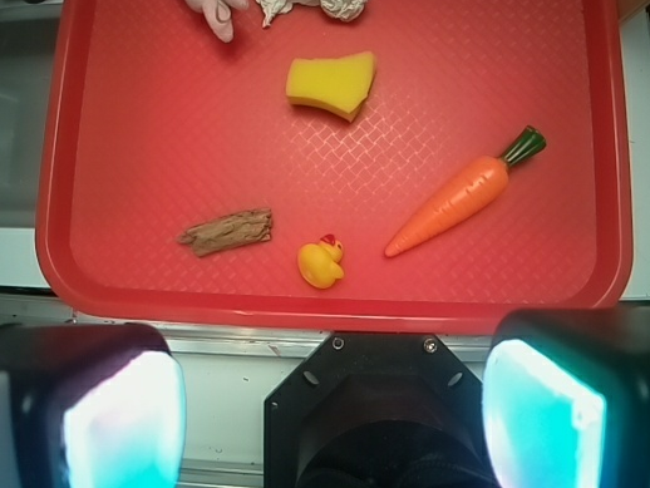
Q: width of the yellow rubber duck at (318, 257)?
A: About 3.0 cm
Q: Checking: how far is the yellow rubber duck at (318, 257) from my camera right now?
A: About 28.3 cm
